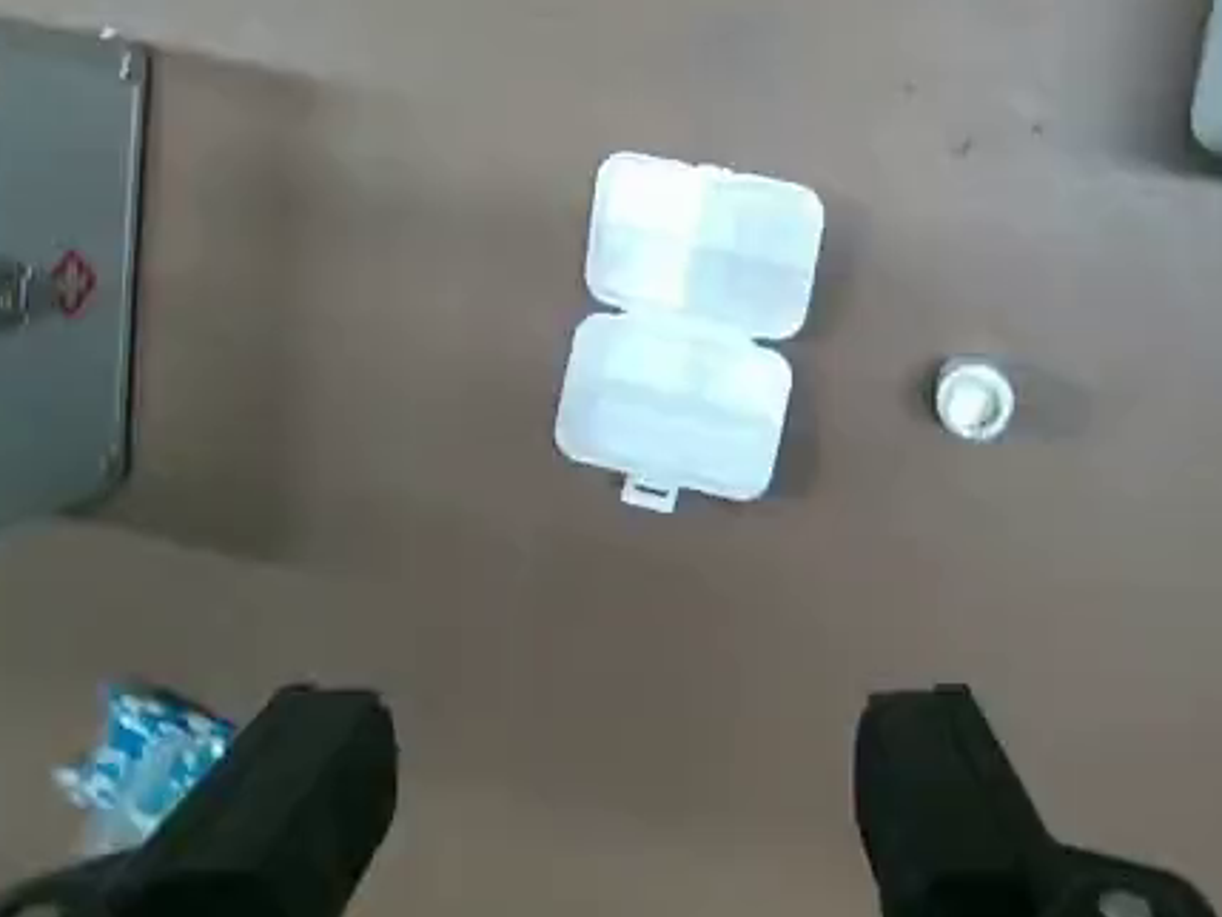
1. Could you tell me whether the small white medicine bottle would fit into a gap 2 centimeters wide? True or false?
False
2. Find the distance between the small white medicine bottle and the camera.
48.7 centimeters
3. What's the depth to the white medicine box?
53.5 centimeters
